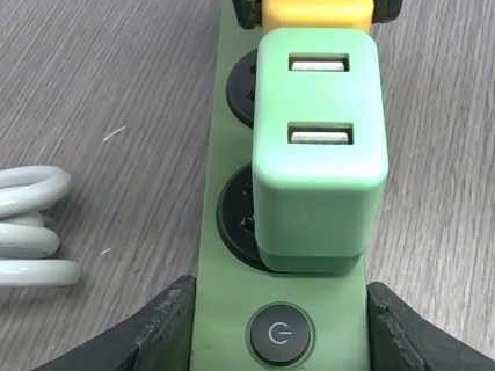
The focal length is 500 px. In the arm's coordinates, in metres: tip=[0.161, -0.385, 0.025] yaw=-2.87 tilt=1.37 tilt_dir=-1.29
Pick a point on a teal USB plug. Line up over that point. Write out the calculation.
Teal USB plug: pixel (319, 162)
Where the gripper would land: (278, 292)
Error right in the picture ~ 0.010 m
Error up in the picture ~ 0.000 m
Picture right, in the arm's axes = (cos(yaw), sin(yaw)) = (cos(-2.87), sin(-2.87)) = (-0.963, -0.268)
Picture up, in the arm's axes = (-sin(yaw), cos(yaw)) = (0.268, -0.963)
Move = error right * picture right + error up * picture up = 0.010 * (-0.963, -0.268) + 0.000 * (0.268, -0.963) = (-0.010, -0.003) m
Target = tip + move = (0.161, -0.385) + (-0.010, -0.003) = (0.151, -0.388) m
Distance to move = sqrt((-0.010)**2 + (-0.003)**2) = 0.010 m
Already lined up (within 0.02 m)? 0.010 < 0.02, so yes
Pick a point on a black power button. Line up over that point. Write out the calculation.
Black power button: pixel (278, 328)
Where the gripper would land: (278, 292)
Error right in the picture ~ 0.001 m
Error up in the picture ~ -0.018 m
Picture right, in the arm's axes = (cos(yaw), sin(yaw)) = (cos(-2.87), sin(-2.87)) = (-0.963, -0.268)
Picture up, in the arm's axes = (-sin(yaw), cos(yaw)) = (0.268, -0.963)
Move = error right * picture right + error up * picture up = 0.001 * (-0.963, -0.268) + (-0.018) * (0.268, -0.963) = (-0.006, 0.017) m
Target = tip + move = (0.161, -0.385) + (-0.006, 0.017) = (0.155, -0.368) m
Distance to move = sqrt((-0.006)**2 + 0.017**2) = 0.018 m
Already lined up (within 0.02 m)? 0.018 < 0.02, so yes
